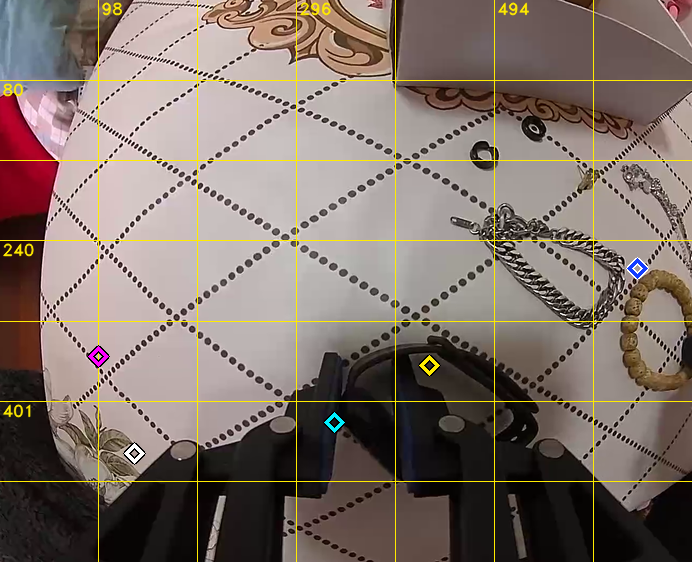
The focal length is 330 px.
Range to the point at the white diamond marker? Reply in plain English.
The point at the white diamond marker is at a depth of 131 millimetres.

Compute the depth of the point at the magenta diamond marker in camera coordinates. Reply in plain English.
From the lens, the point at the magenta diamond marker is about 138 millimetres away.

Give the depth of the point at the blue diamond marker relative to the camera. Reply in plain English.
The range from the camera to the point at the blue diamond marker is 123 millimetres.

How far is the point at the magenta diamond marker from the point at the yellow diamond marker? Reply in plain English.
Measured in 3D, the distance from the point at the magenta diamond marker to the point at the yellow diamond marker is 170 millimetres.

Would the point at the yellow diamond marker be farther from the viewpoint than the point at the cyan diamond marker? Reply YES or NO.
YES

